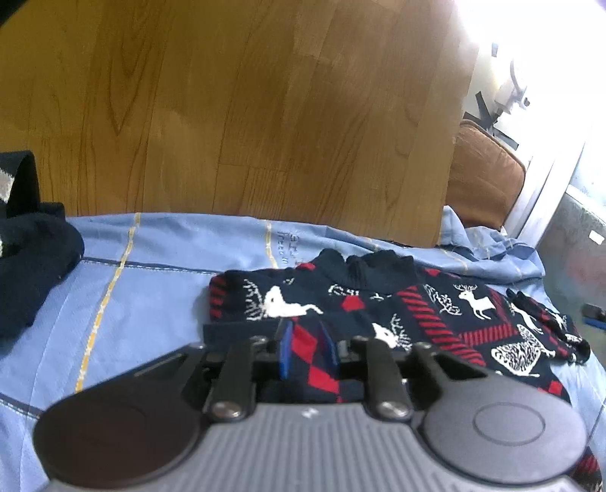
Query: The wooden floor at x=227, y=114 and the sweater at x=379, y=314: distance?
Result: 254 mm
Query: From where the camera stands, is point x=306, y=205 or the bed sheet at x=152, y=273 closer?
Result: The bed sheet at x=152, y=273
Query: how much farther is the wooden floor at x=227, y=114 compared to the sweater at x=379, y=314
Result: 39 mm
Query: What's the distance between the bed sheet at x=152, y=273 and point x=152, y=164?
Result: 128 mm
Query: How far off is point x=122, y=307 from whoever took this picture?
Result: 183 mm
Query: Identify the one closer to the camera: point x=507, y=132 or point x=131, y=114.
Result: Point x=131, y=114
